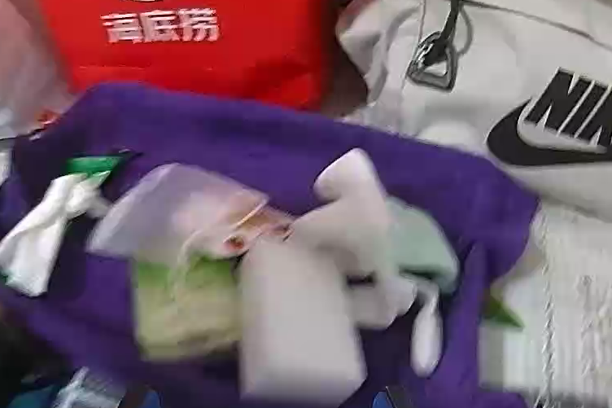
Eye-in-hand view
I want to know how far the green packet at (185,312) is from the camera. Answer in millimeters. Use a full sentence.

From the lens, the green packet at (185,312) is about 261 millimeters away.

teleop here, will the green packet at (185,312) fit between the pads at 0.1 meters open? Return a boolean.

True

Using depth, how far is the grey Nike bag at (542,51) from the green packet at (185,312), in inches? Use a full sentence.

The estimated distance from the green packet at (185,312) to the grey Nike bag at (542,51) is 10.6 inches.

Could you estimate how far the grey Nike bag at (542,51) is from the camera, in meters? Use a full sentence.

The grey Nike bag at (542,51) is at a depth of 0.259 meters.

